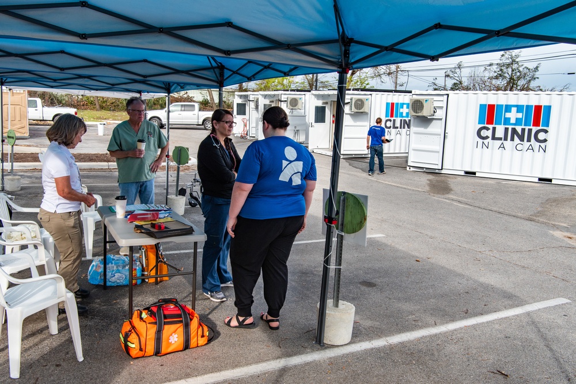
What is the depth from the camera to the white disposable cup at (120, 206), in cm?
424.2
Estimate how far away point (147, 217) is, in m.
4.129
